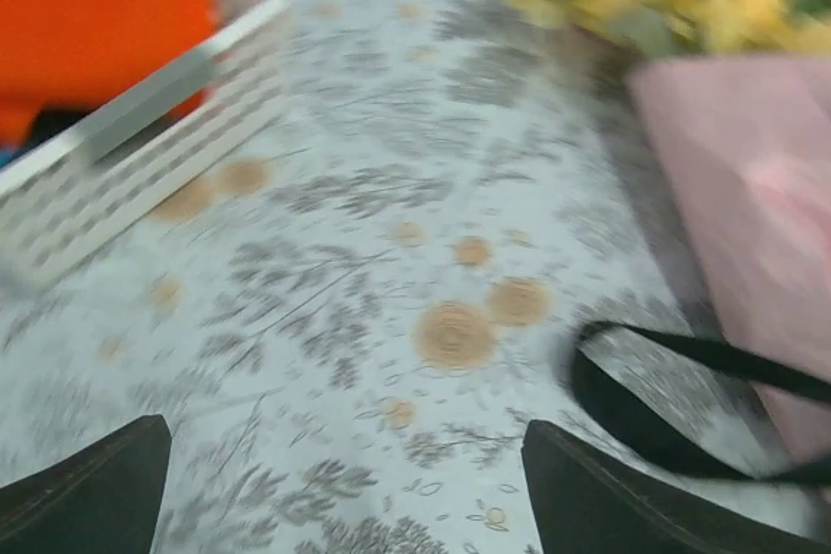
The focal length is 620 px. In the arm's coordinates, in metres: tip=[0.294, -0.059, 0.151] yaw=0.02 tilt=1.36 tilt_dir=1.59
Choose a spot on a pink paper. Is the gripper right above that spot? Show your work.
Pink paper: pixel (812, 148)
Spot straight below the gripper: (355, 549)
Error right in the image ~ 0.219 m
Error up in the image ~ 0.173 m
Image right, in the arm's axes = (cos(yaw), sin(yaw)) = (cos(0.02), sin(0.02)) = (1.000, 0.020)
Image up, in the arm's axes = (-sin(yaw), cos(yaw)) = (-0.020, 1.000)
Move = error right * image right + error up * image up = 0.219 * (1.000, 0.020) + 0.173 * (-0.020, 1.000) = (0.216, 0.177) m
Goal = tip + move = (0.294, -0.059) + (0.216, 0.177) = (0.510, 0.118) m
Distance to move = sqrt(0.216**2 + 0.177**2) = 0.279 m
Lined up (within 0.02 m)? 0.279 >= 0.02, so no
